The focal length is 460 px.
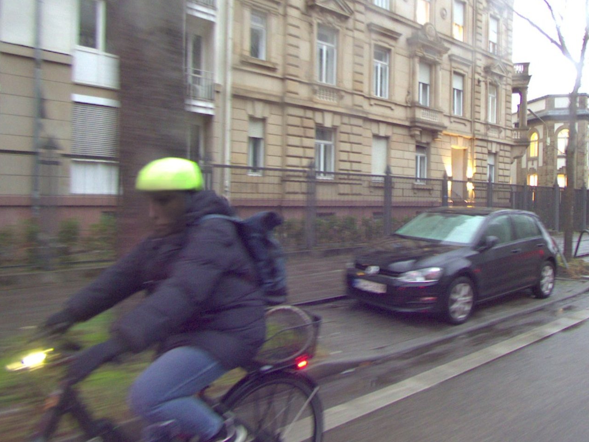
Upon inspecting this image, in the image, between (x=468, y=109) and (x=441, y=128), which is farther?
(x=468, y=109)

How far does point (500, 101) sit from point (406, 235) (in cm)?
2237

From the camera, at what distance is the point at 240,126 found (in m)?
15.9

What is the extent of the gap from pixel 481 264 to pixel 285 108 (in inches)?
481

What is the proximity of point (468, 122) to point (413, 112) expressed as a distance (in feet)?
15.8

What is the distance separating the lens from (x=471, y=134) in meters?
23.7

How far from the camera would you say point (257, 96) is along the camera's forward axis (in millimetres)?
16258

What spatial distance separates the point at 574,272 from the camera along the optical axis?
8.76 meters

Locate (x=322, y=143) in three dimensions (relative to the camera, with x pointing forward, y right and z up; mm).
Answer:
(18168, 1151, 2967)

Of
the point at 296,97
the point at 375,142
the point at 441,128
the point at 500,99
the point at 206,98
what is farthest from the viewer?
the point at 500,99

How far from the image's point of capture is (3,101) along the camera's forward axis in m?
12.1

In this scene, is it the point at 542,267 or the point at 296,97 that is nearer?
the point at 542,267

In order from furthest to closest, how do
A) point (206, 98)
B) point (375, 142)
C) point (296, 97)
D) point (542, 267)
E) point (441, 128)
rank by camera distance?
point (441, 128), point (375, 142), point (296, 97), point (206, 98), point (542, 267)

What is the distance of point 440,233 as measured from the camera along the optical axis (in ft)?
24.8

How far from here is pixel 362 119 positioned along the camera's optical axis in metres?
19.0

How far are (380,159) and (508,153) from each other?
1062 centimetres

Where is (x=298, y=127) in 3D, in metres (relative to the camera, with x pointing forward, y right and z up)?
(17.11, 0.19, 3.39)

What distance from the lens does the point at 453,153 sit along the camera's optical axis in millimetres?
24915

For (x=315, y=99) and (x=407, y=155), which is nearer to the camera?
(x=315, y=99)

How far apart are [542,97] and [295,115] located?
2745 centimetres

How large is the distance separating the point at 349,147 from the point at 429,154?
18.8 ft

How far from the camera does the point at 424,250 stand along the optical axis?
5.85 metres

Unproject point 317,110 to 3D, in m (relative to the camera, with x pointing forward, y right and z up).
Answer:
(17.59, 0.92, 4.11)
